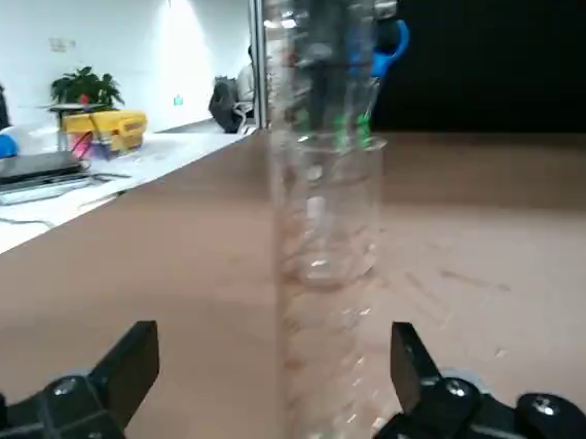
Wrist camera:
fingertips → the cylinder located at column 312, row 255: 24.7 cm
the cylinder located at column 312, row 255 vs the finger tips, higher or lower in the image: higher
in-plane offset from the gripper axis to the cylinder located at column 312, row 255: 1.7 cm right, 3.8 cm down
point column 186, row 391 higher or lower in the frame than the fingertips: lower
